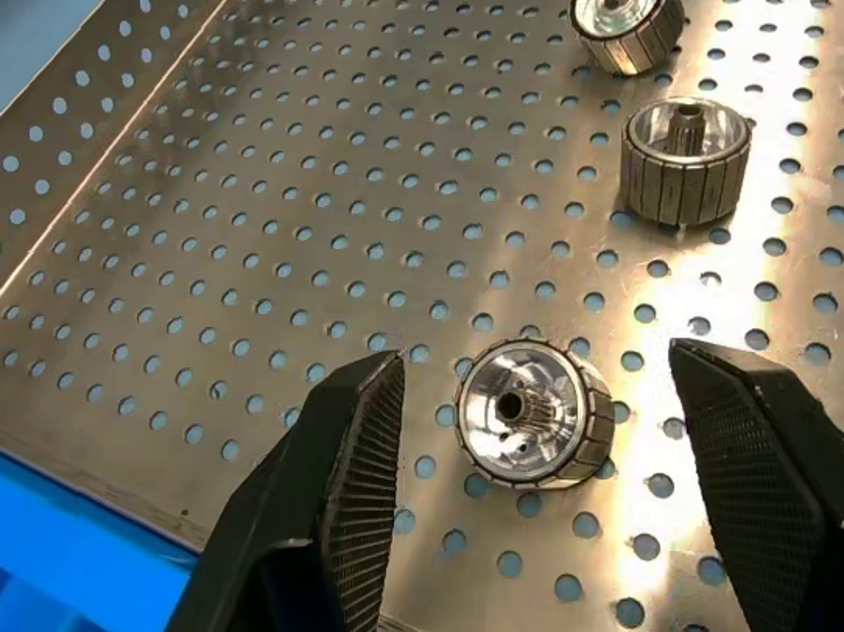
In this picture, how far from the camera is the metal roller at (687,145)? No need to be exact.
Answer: Close to 7 in.
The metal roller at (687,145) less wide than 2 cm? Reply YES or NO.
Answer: NO
